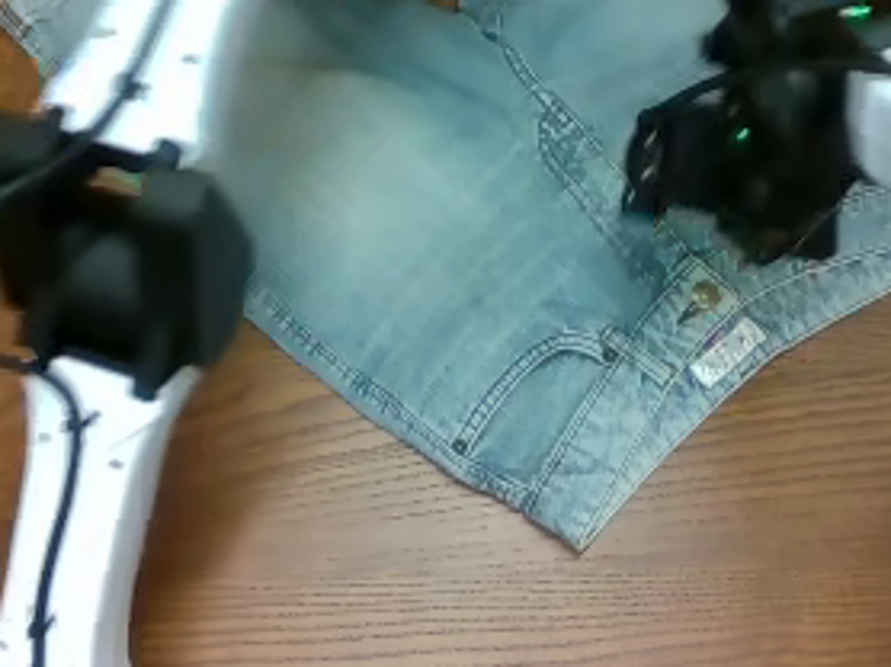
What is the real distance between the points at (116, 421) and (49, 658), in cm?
12.5
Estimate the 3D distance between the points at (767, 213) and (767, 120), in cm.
7.0
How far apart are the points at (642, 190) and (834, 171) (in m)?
0.12
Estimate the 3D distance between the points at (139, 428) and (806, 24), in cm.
33.7
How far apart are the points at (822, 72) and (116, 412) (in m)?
0.34
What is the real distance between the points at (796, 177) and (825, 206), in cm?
6.2
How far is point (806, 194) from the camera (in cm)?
76.0
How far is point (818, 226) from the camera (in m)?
0.80
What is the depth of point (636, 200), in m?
0.80
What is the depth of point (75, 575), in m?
0.64
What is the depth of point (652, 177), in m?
0.81
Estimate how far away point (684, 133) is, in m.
0.80
